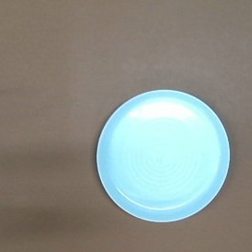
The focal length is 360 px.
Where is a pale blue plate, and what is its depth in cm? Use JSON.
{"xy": [163, 155], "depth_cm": 51.0}
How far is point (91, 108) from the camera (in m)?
0.504
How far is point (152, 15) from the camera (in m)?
0.484
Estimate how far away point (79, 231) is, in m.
0.531
